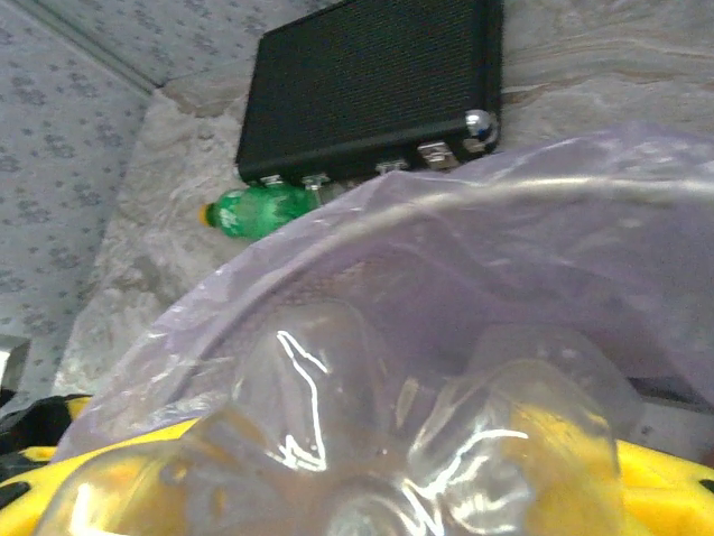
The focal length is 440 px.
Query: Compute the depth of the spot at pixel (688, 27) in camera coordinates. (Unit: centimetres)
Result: It's roughly 36.0cm from the lens.
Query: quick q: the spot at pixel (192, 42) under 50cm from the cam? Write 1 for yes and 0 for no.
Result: 0
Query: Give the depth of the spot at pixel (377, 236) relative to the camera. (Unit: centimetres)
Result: 11.8cm.
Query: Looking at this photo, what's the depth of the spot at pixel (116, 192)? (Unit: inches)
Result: 31.6in, roughly.
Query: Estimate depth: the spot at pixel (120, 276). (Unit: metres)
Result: About 0.687m.
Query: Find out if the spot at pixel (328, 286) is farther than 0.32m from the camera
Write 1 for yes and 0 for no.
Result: 0
